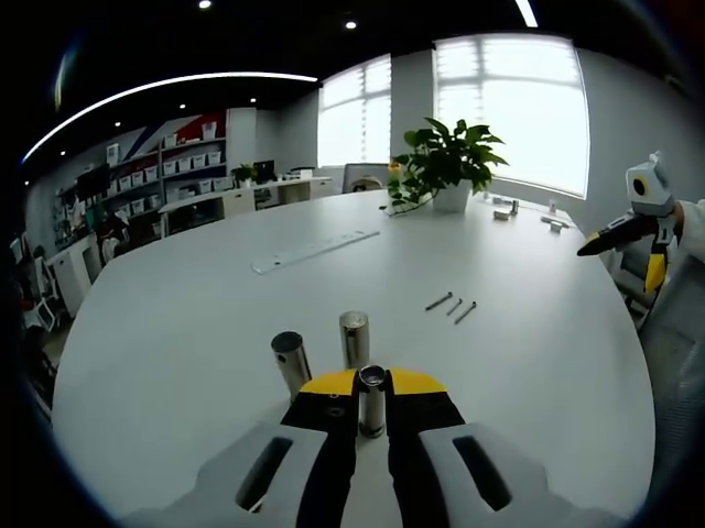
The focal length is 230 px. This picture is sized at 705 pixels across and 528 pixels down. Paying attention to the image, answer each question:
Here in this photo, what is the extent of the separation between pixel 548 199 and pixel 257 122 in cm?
562.5

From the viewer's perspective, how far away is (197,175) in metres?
3.517

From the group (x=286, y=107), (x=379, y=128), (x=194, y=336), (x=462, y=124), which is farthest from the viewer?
(x=286, y=107)

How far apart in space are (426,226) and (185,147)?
5.160 metres

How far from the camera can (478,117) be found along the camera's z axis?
191.9cm

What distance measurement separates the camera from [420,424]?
6.4 cm

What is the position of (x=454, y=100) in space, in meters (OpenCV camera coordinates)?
(0.987, -1.919, 2.022)

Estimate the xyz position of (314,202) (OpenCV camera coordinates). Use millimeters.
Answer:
(-238, -293, 994)

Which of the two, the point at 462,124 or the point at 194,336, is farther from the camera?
the point at 462,124

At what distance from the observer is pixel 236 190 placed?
2.313m

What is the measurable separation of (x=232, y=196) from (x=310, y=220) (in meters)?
2.249

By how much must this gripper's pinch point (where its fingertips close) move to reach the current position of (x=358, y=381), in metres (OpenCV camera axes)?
(-0.008, -0.003, -0.010)

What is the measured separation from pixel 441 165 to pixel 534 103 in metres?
2.042

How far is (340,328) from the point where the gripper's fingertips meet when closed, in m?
0.045

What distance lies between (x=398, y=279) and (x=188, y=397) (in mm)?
302

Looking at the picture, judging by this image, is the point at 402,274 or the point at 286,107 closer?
the point at 402,274

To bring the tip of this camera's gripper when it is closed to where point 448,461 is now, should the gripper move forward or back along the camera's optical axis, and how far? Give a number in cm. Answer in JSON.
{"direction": "back", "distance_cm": 7.2}

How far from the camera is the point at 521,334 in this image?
0.704 ft

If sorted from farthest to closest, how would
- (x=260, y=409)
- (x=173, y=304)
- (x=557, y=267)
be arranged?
(x=557, y=267) > (x=173, y=304) > (x=260, y=409)

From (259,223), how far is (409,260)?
507mm

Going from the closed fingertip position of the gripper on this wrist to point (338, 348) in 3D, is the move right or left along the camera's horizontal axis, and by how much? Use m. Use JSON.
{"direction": "left", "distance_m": 0.031}

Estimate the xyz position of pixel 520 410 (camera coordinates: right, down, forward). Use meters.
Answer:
(0.122, 0.115, 0.131)

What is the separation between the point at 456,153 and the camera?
71.8 cm

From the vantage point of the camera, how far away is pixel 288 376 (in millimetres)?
132

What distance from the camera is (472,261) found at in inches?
15.79

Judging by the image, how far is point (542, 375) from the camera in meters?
0.158

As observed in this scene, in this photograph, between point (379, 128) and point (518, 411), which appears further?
point (379, 128)
